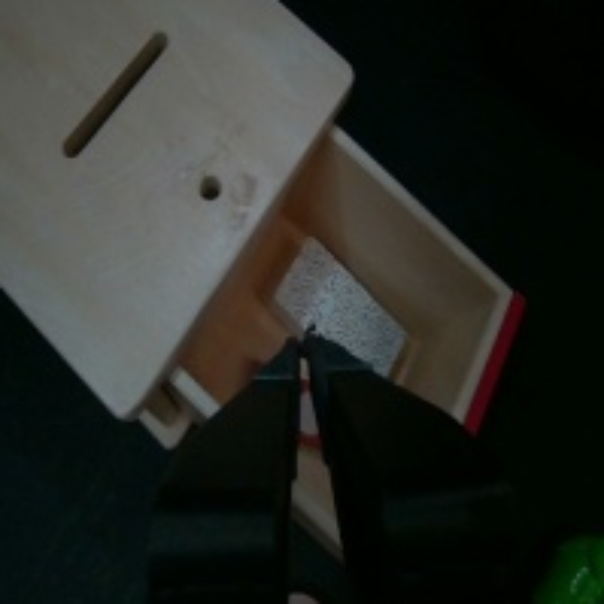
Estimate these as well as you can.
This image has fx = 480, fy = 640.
**Question:** Which is further into the scene, pixel [423, 138] or the pale wooden box at pixel [125, 138]?
1. pixel [423, 138]
2. the pale wooden box at pixel [125, 138]
**Answer:** 1

**Question:** What is the depth value of pixel [217, 256]?
1. 12.3 centimeters
2. 18.1 centimeters
3. 39.8 centimeters
4. 26.9 centimeters
**Answer:** 2

**Question:** Compute the depth of pixel [13, 68] in camera coordinates.
1. 19.1 centimeters
2. 33.4 centimeters
**Answer:** 1

**Question:** Along the viewing direction, how far away is pixel [305, 107]?
1. 20.1 centimeters
2. 40.8 centimeters
**Answer:** 1

**Question:** Give the depth of pixel [153, 77] relative to the camera.
1. 5.6 centimeters
2. 36.7 centimeters
3. 10.5 centimeters
4. 19.6 centimeters
**Answer:** 4

**Question:** Pixel [253, 86] is how far from the camera?
1. 40.6 centimeters
2. 20.1 centimeters
**Answer:** 2

